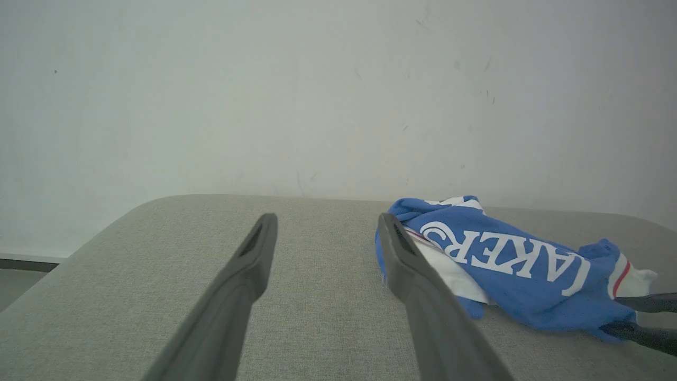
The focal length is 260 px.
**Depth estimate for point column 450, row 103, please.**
~57.2 centimeters

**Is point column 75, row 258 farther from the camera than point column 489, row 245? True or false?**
true

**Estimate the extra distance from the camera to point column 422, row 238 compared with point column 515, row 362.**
~7.2 centimeters

